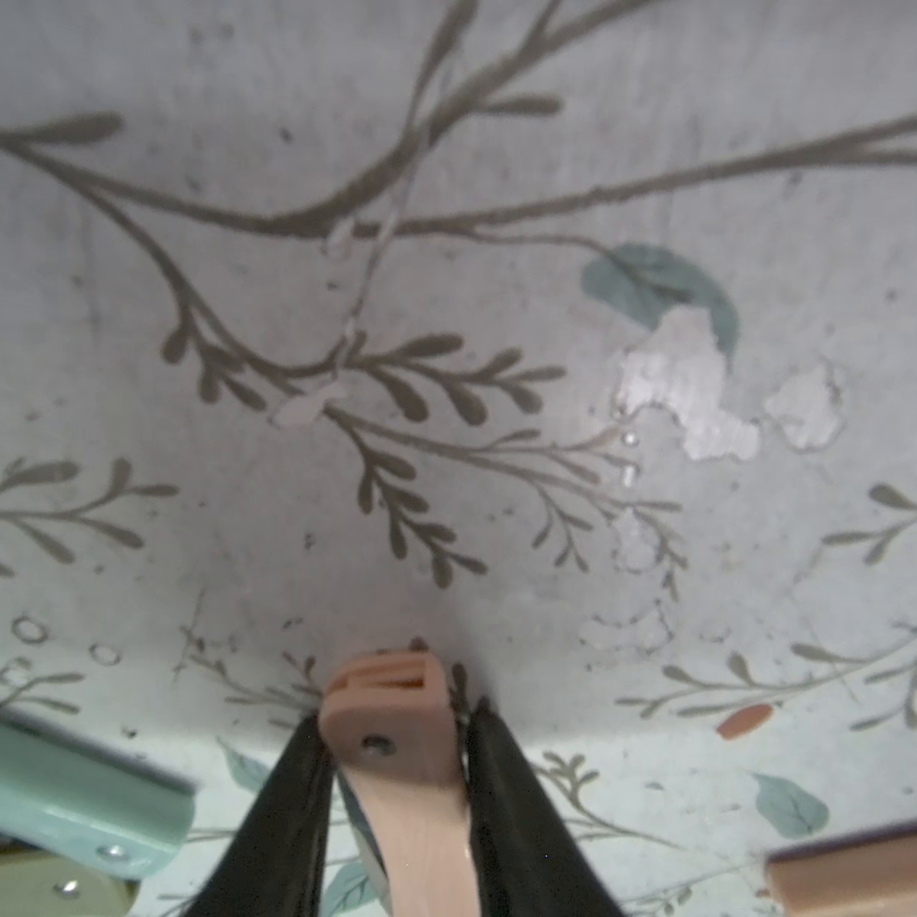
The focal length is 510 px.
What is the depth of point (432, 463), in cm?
6.6
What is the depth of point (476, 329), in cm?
5.9
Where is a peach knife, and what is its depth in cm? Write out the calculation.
Pixel: (406, 795)
Edge pixels: (351, 795), (464, 778)
Span in the image = √((464 - 351)² + (795 - 778)²) = 114 px
Physical span ≈ 1.9 cm
Depth = focal length · physical span / span in the image = 510 · 1.9 / 114 = 8.5 cm
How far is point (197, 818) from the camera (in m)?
0.10
